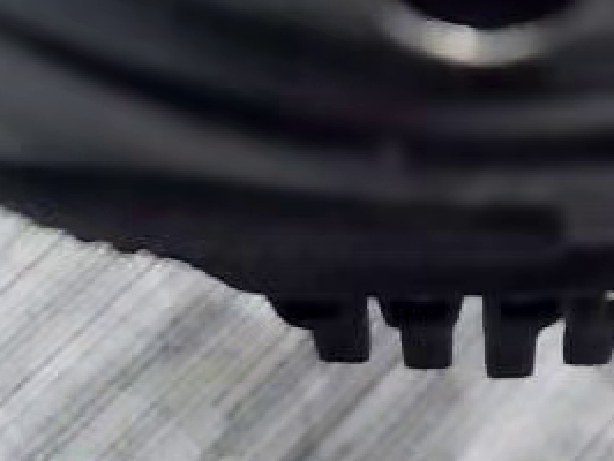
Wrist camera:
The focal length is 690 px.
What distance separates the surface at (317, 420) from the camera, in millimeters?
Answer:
Depth: 567 millimeters.
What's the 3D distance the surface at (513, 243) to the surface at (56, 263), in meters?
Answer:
Roughly 0.601 meters.
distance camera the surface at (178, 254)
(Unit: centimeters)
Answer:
Approximately 7.6 centimeters.
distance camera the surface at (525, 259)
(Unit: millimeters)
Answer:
Depth: 68 millimeters.
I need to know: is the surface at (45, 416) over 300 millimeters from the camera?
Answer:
Yes.
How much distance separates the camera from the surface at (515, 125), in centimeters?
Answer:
4.8 centimeters.
